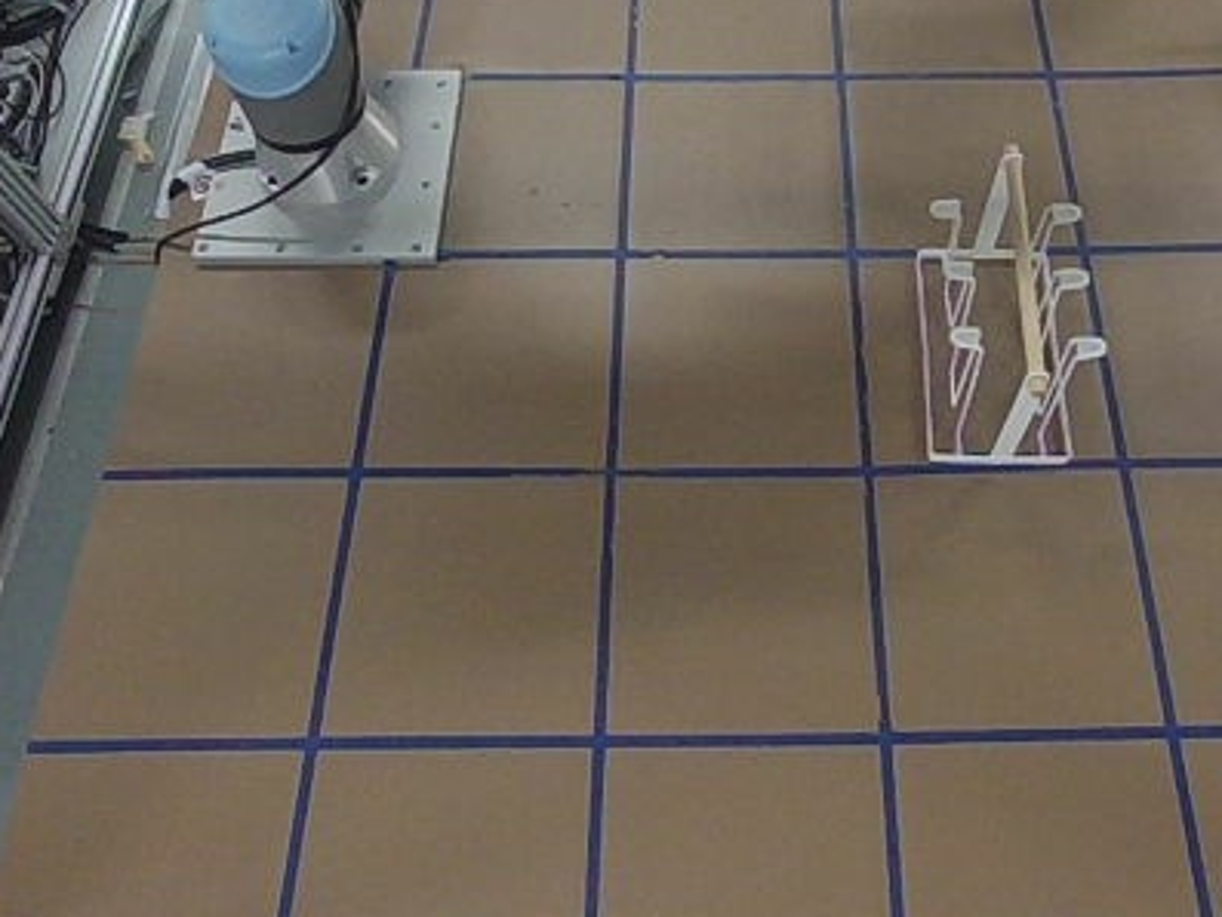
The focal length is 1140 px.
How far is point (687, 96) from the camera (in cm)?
128.6
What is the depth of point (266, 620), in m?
0.996
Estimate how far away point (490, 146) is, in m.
1.253
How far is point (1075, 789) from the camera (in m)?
0.924
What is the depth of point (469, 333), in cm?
113.8
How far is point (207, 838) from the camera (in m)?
0.909
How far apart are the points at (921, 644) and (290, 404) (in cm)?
63.2
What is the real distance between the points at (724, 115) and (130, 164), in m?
1.541
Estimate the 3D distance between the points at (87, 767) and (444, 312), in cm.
49.4
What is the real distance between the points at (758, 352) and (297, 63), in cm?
50.7
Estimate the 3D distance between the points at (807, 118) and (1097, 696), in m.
0.660
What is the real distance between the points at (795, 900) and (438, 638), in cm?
36.6
